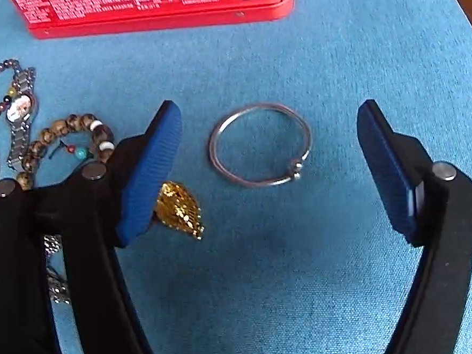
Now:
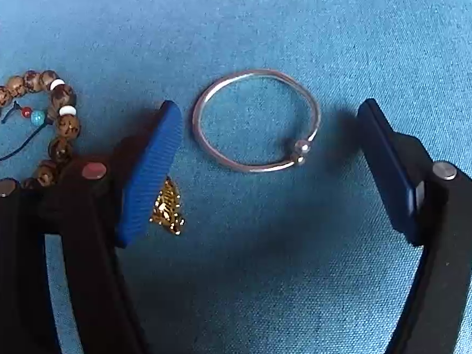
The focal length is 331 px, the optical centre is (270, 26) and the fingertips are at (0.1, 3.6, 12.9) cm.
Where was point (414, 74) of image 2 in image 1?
[398, 96]
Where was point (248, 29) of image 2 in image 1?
[254, 69]
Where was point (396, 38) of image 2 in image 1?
[382, 66]
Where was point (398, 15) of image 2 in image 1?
[385, 44]
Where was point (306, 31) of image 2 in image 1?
[302, 67]
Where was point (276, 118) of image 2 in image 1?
[277, 142]
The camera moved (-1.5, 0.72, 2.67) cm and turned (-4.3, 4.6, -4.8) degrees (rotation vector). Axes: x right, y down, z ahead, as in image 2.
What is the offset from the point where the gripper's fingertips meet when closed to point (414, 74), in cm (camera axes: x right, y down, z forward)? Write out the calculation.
Same point in image 1: (398, 96)
Lens distortion: significant, but it mostly cancels in the depth
With the camera's turn undone = (398, 96) rotated by (4.3, -4.6, 4.8) degrees = (362, 78)
Disparity in x = 362 - 414 = -52 px
Pixels from centre = 362 - 270 = 92 px
Depth = (focal length * move right - pixels from centre * move ahead) / disparity = (331 * (-1.5) - 92 * 2.67) / (-52) = (-496.5 - 245.64) / (-52) = -742.14 / (-52) = 14.3 cm
Right of the camera ≈ 6.7 cm
Down from the camera ≈ 2.2 cm
From the fingertips = (right, down, depth) - fingertips = (6.7, 2.2, 14.3) - (0.1, 3.6, 12.9) = (6.6, -1.4, 1.4) cm
Between the fingers? no
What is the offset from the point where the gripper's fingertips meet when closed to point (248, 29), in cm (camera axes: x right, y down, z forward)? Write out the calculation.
Same point in image 1: (254, 69)
Lens distortion: small
With the camera's turn undone = (254, 69) rotated by (4.3, -4.6, 4.8) degrees = (225, 42)
Disparity in x = 225 - 248 = -23 px
Pixels from centre = 225 - 270 = -45 px
Depth = (focal length * move right - pixels from centre * move ahead) / disparity = (331 * (-1.5) - (-45) * 2.67) / (-23) = (-496.5 - (-120.15)) / (-23) = -376.35 / (-23) = 16.4 cm
Right of the camera = (x - centre x) * depth / focal length = (248 - 270) * 16.4 / 331 = -1.1 cm
Down from the camera = (y - centre y) * depth / focal length = (29 - 26) * 16.4 / 331 = 0.1 cm
From the fingertips = (right, down, depth) - fingertips = (-1.1, 0.1, 16.4) - (0.1, 3.6, 12.9) = (-1.2, -3.5, 3.5) cm
Between the fingers? no
